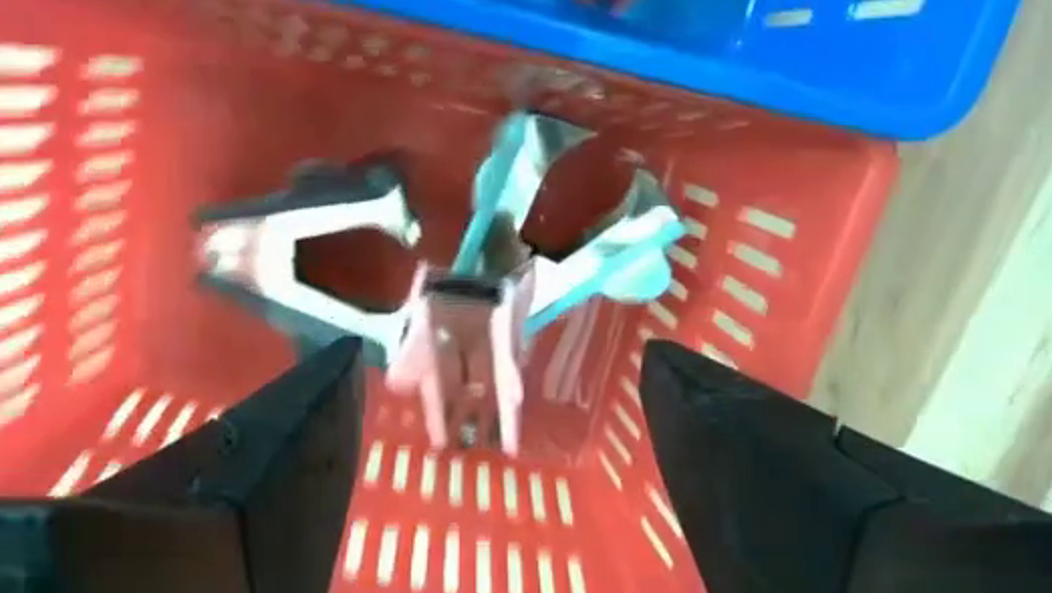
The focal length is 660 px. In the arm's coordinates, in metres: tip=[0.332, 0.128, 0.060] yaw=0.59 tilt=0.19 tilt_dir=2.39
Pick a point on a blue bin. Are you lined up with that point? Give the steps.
Blue bin: pixel (827, 11)
Spot straight below the gripper: (504, 347)
Gap right in the image ≈ 0.059 m
Gap up in the image ≈ 0.064 m
Image right, in the arm's axes = (cos(yaw), sin(yaw)) = (cos(0.59), sin(0.59)) = (0.831, 0.556)
Image up, in the arm's axes = (-sin(yaw), cos(yaw)) = (-0.556, 0.831)
Move = gap right × image right + gap up × image up = 0.059 × (0.831, 0.556) + 0.064 × (-0.556, 0.831) = (0.013, 0.086) m
Target = tip + move = (0.332, 0.128) + (0.013, 0.086) = (0.345, 0.214) m
Length of the move = √(0.013² + 0.086²) = 0.087 m
Lined up (within 0.02 m)? 0.087 ≥ 0.02, so no
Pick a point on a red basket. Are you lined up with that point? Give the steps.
Red basket: pixel (127, 83)
Spot straight below the gripper: (504, 347)
Gap right in the image ≈ -0.082 m
Gap up in the image ≈ 0.054 m
Image right, in the arm's axes = (cos(yaw), sin(yaw)) = (cos(0.59), sin(0.59)) = (0.831, 0.556)
Image up, in the arm's axes = (-sin(yaw), cos(yaw)) = (-0.556, 0.831)
Move = gap right × image right + gap up × image up = -0.082 × (0.831, 0.556) + 0.054 × (-0.556, 0.831) = (-0.098, -0.001) m
Target = tip + move = (0.332, 0.128) + (-0.098, -0.001) = (0.234, 0.127) m
Length of the move = √((-0.098)² + (-0.001)²) = 0.098 m
Lined up (within 0.02 m)? 0.098 ≥ 0.02, so no
